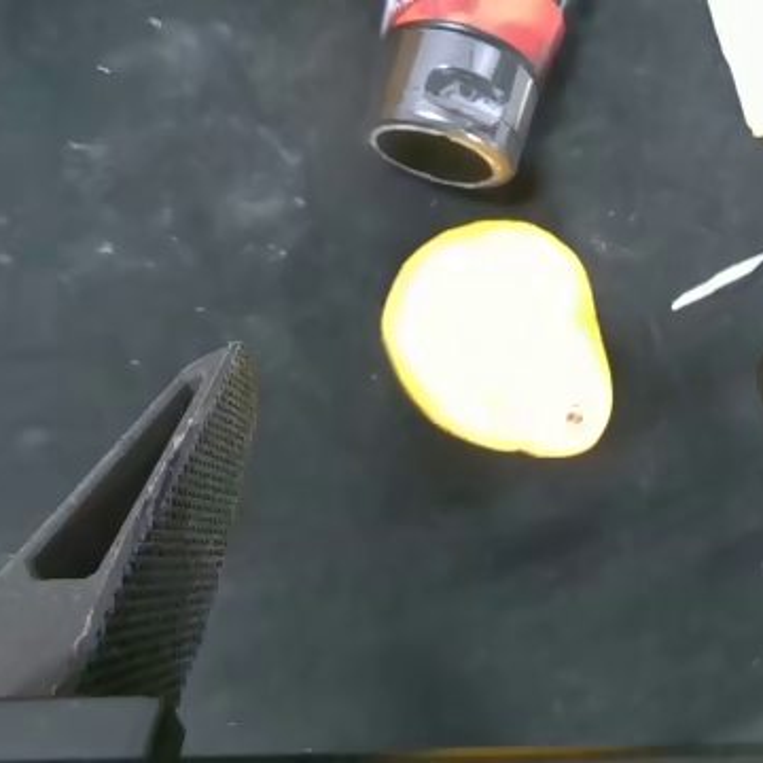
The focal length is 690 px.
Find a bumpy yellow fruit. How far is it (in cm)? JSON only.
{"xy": [490, 329], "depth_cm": 18.6}
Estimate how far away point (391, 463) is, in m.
0.253
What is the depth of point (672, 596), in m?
0.287
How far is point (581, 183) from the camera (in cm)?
24.1
